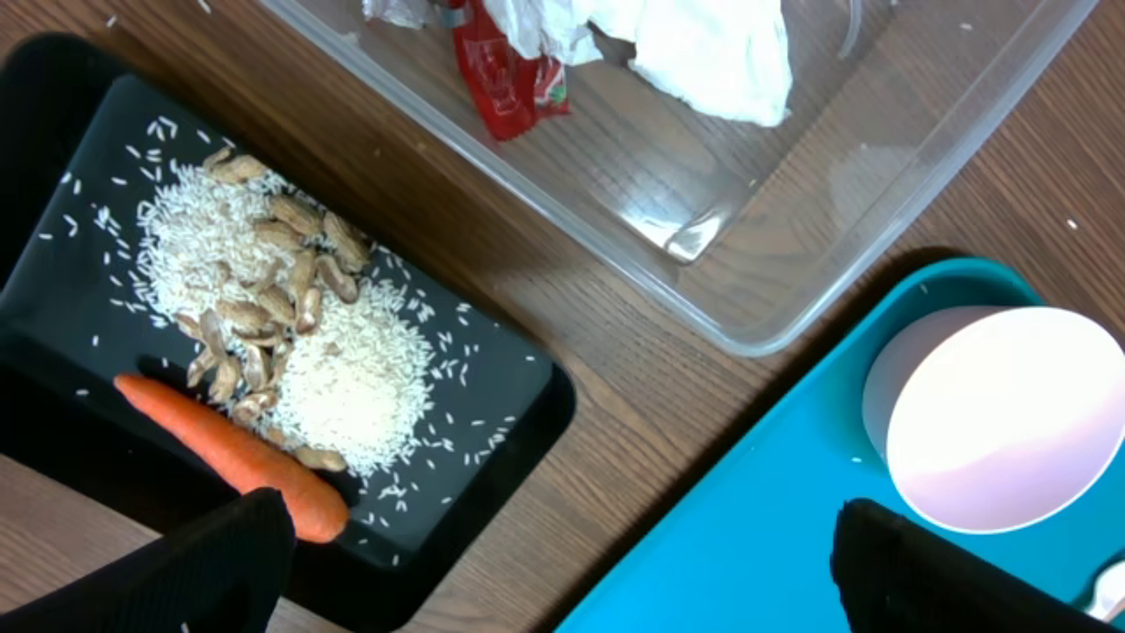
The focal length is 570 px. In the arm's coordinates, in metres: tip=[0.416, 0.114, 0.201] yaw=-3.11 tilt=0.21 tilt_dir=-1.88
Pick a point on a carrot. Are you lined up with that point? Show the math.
Carrot: at (248, 463)
Spot straight below the gripper: (535, 279)
Gap right in the image: about -0.148 m
Gap up in the image: about -0.092 m
Image right, in the arm's axes = (cos(yaw), sin(yaw)) = (cos(-3.11), sin(-3.11)) = (-1.000, -0.032)
Image up, in the arm's axes = (-sin(yaw), cos(yaw)) = (0.032, -1.000)
Move = gap right * image right + gap up * image up = -0.148 * (-1.000, -0.032) + (-0.092) * (0.032, -1.000) = (0.145, 0.097) m
New position = tip + move = (0.416, 0.114) + (0.145, 0.097) = (0.561, 0.211) m
Distance to move = sqrt(0.145^2 + 0.097^2) = 0.174 m
Lined up (within 0.02 m)? 0.174 >= 0.02, so no
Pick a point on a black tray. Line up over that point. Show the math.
Black tray: at (79, 108)
Spot straight below the gripper: (535, 279)
Gap right in the image: about -0.204 m
Gap up in the image: about 0.080 m
Image right, in the arm's axes = (cos(yaw), sin(yaw)) = (cos(-3.11), sin(-3.11)) = (-1.000, -0.032)
Image up, in the arm's axes = (-sin(yaw), cos(yaw)) = (0.032, -1.000)
Move = gap right * image right + gap up * image up = -0.204 * (-1.000, -0.032) + 0.080 * (0.032, -1.000) = (0.207, -0.073) m
New position = tip + move = (0.416, 0.114) + (0.207, -0.073) = (0.623, 0.041) m
Distance to move = sqrt(0.207^2 + (-0.073)^2) = 0.219 m
Lined up to begin with (within 0.02 m)? 0.219 >= 0.02, so no
